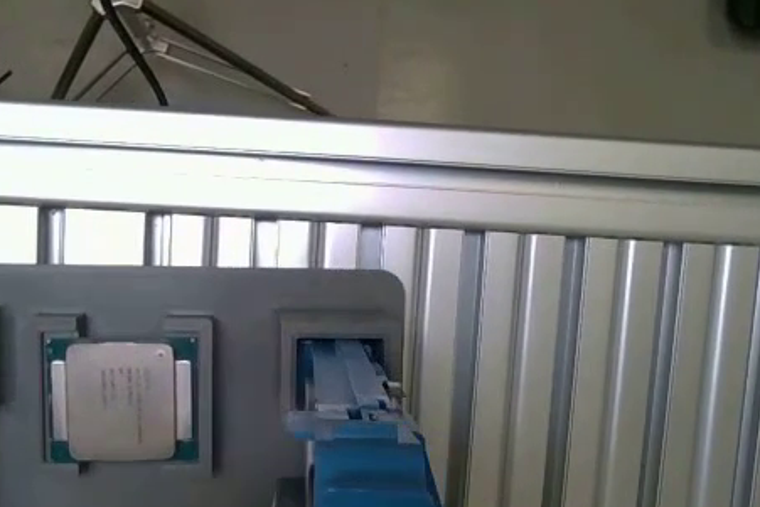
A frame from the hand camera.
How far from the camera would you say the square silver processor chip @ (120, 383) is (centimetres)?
about 23.5 centimetres
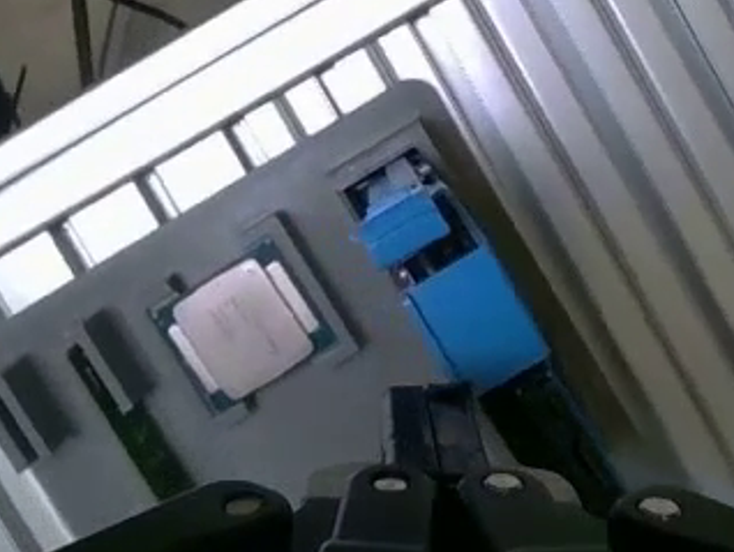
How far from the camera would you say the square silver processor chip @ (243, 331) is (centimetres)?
about 33.0 centimetres
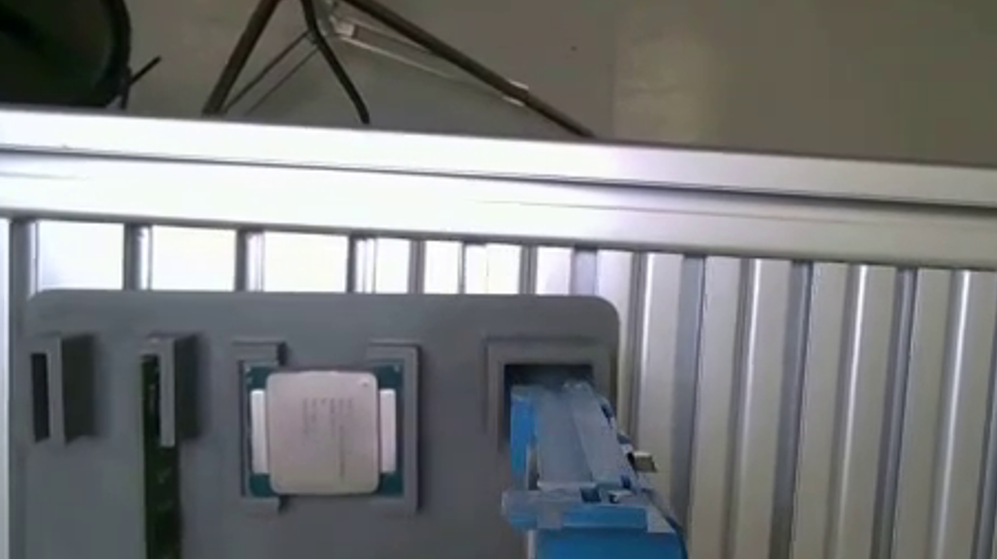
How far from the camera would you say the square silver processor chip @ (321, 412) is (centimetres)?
about 29.7 centimetres
